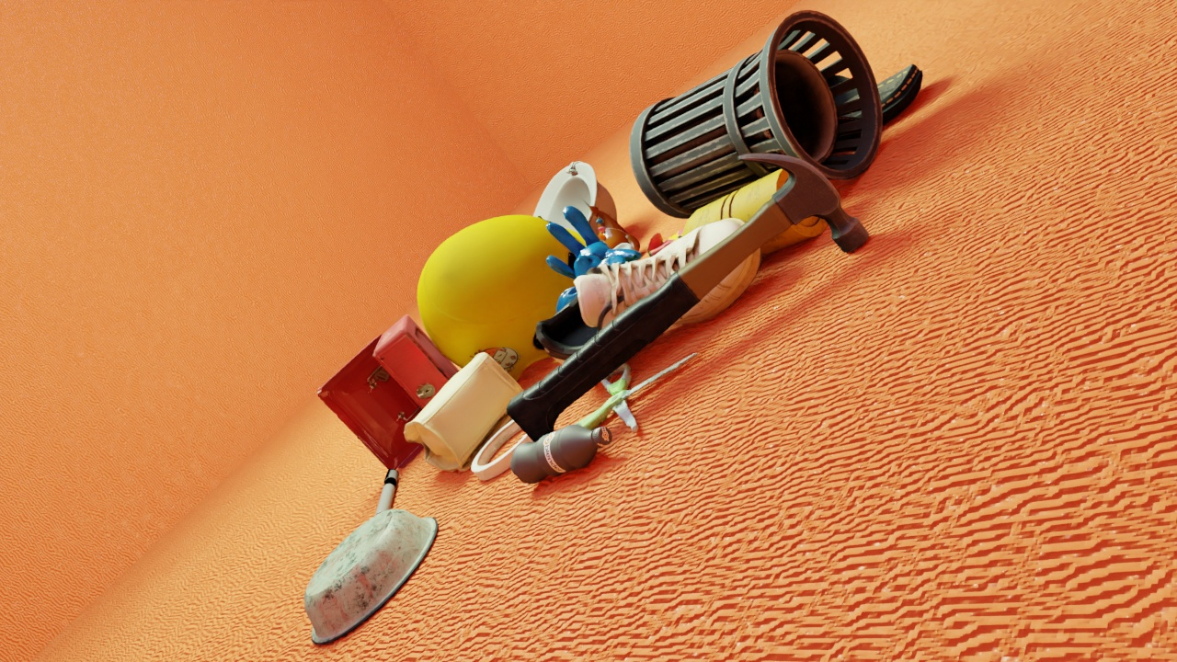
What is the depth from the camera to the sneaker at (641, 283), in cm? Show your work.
Opposite edges: (537, 338), (759, 250)
Actual size across the view ≈ 22.4 cm
Apparent size = √((759 - 537)² + (338 - 250)²) = 239 px
Focal length ≈ 840 px
Distance from the camera = focal length × actual size / apparent size = 840 × 22.4 / 239 = 78.7 cm
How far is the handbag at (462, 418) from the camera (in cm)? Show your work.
Opposite edges: (508, 373), (426, 459)
Actual size across the view ≈ 13.7 cm
Apparent size = √((508 - 426)² + (459 - 373)²) = 119 px
Distance from the camera = focal length × actual size / apparent size = 840 × 13.7 / 119 = 96.7 cm
